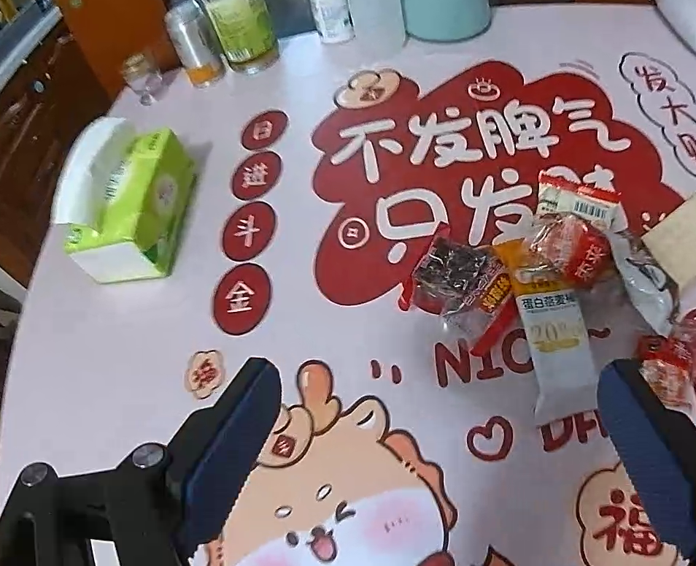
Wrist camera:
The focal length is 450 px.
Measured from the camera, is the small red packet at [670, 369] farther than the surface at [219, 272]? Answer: no
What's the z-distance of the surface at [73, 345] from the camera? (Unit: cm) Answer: 38.4 cm
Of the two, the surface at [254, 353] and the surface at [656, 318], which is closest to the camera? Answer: the surface at [656, 318]
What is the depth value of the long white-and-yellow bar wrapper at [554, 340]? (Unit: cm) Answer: 26.0 cm
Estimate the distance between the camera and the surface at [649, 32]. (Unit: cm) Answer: 42.5 cm
